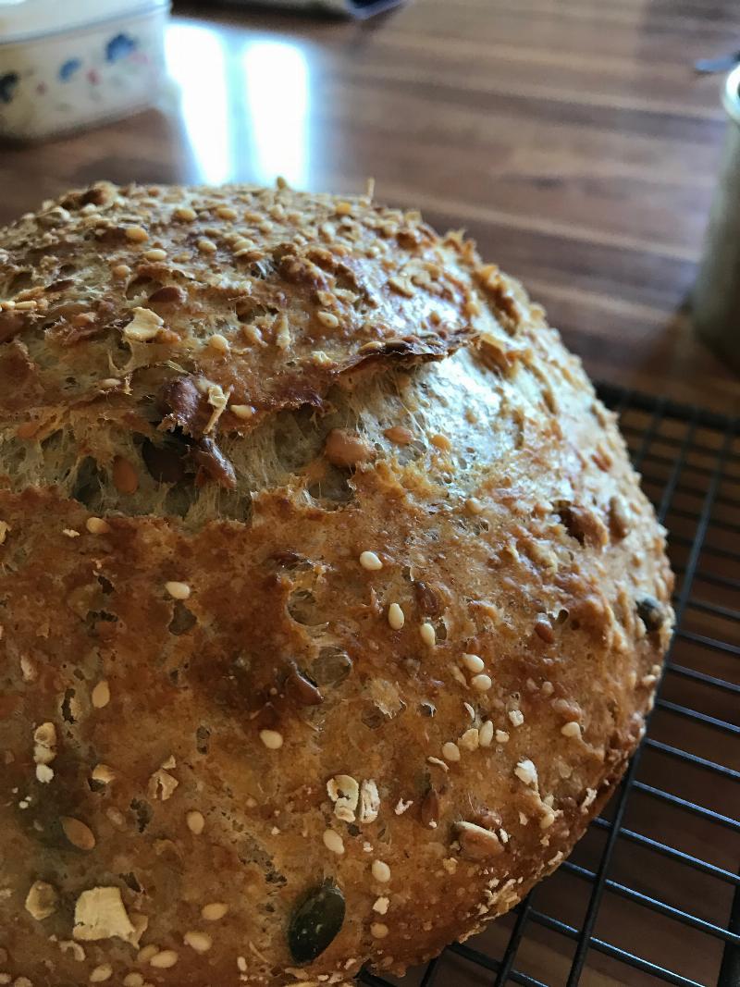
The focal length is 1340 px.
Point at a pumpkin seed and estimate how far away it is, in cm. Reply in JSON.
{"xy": [315, 923], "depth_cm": 17.7}
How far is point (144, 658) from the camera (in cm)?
17.7
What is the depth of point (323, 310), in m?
0.197
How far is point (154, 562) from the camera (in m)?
0.179
